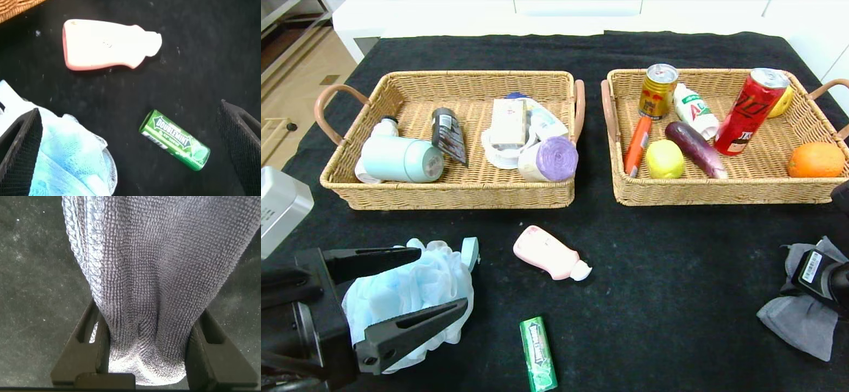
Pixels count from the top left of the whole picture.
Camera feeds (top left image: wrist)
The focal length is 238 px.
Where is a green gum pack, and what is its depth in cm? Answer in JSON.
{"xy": [175, 140], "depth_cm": 25.9}
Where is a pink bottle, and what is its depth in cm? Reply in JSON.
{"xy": [100, 45], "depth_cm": 24.9}
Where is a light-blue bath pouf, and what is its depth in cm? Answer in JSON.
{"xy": [63, 180], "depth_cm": 13.4}
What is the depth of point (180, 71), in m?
0.302
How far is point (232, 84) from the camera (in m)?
0.321
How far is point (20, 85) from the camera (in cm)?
24.4
